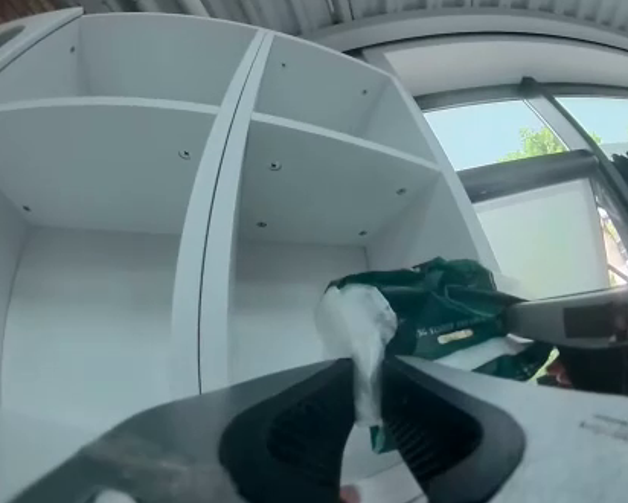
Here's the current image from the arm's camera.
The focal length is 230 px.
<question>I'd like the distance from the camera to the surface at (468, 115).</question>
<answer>98.7 cm.</answer>
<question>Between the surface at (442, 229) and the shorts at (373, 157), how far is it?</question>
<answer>Not in this picture.</answer>
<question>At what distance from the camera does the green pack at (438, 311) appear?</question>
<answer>12.6 cm.</answer>
